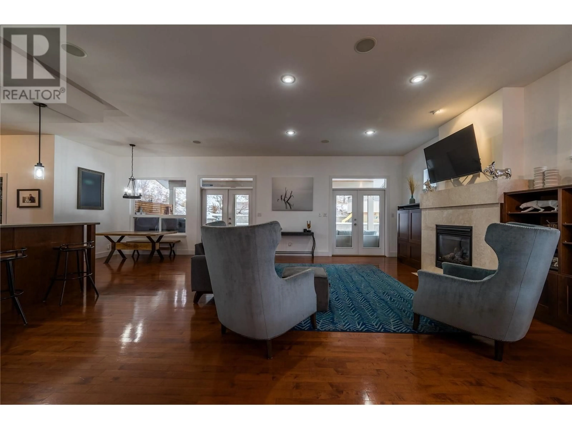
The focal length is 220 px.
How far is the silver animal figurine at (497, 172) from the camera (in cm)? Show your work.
Edge pixels: (485, 167), (510, 178)
True size ≈ 35.5 cm
Size in the image = √((510 − 485)² + (178 − 167)²) = 27 px
Depth = focal length × true size / size in the image = 220 × 35.5 / 27 = 289.3 cm
